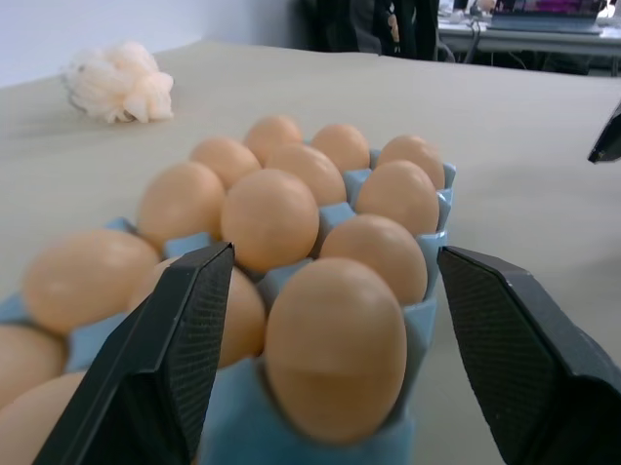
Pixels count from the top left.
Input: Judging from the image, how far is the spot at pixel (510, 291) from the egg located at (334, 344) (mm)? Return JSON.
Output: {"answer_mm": 43}
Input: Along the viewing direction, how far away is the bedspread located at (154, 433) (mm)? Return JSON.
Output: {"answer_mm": null}
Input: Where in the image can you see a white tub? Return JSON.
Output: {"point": null}
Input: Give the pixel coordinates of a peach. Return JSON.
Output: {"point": null}
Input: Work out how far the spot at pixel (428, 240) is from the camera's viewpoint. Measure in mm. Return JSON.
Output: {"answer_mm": 174}
